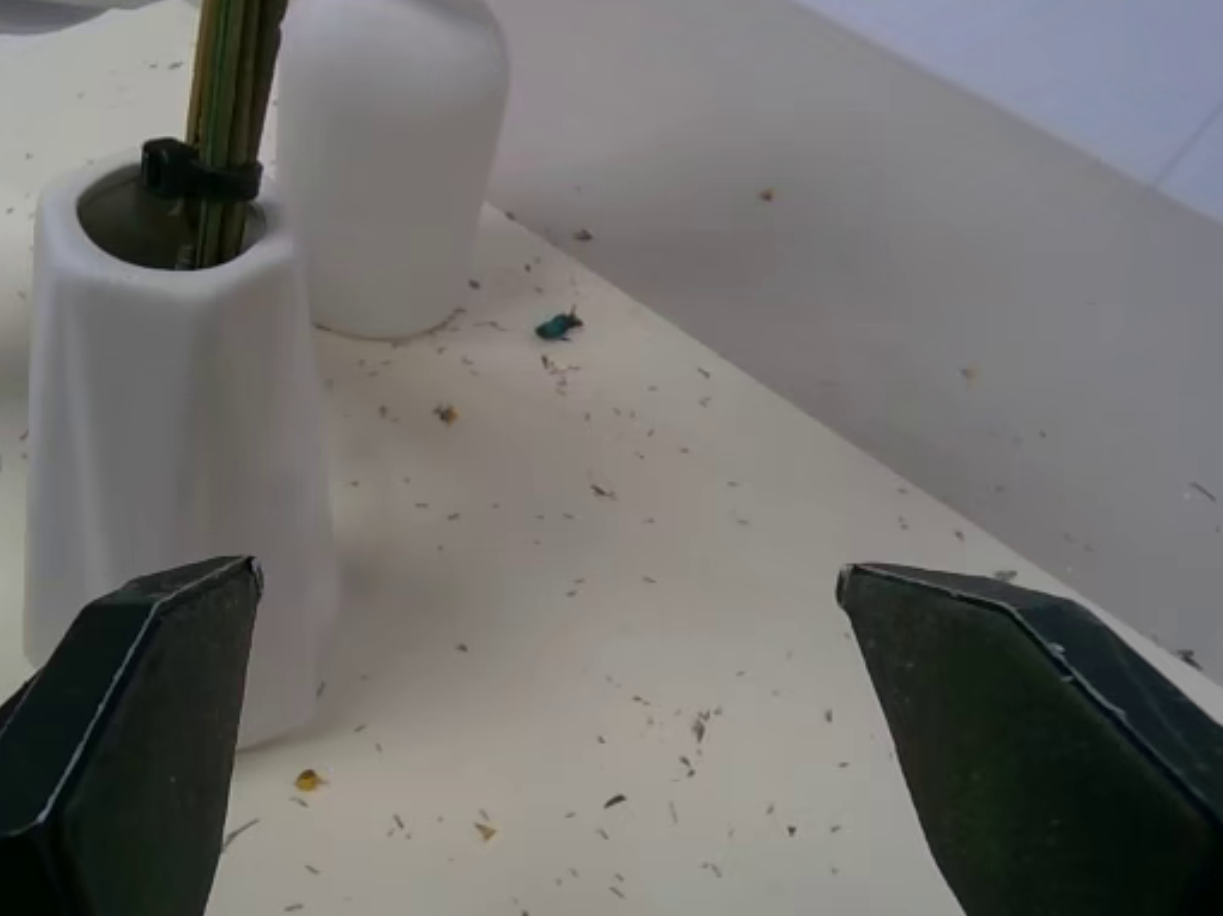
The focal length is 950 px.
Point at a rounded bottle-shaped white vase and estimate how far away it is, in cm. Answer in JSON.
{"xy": [394, 61], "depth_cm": 28.5}
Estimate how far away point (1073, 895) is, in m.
0.070
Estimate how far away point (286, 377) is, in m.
0.169
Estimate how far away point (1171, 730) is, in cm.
6.5
